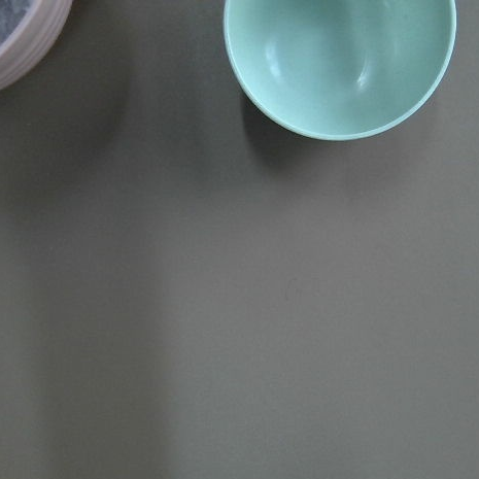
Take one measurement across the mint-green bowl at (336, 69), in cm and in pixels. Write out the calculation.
Physical span: about 12.4 cm
Opposite edges: (234, 70), (445, 70)
Span in the image = 445 - 234 = 211 px
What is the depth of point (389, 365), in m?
0.350
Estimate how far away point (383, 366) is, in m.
0.350
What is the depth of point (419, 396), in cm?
35.2
